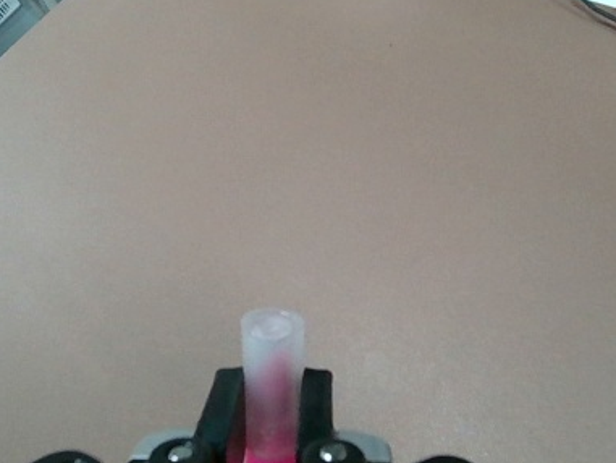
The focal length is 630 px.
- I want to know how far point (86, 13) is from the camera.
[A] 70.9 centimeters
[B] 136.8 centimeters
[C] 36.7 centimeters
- [A] 70.9 centimeters
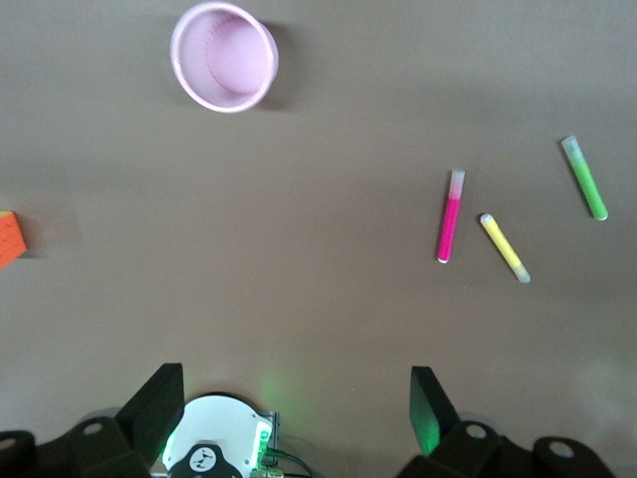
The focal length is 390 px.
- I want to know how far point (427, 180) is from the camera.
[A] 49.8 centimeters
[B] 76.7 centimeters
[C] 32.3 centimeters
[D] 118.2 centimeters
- [A] 49.8 centimeters
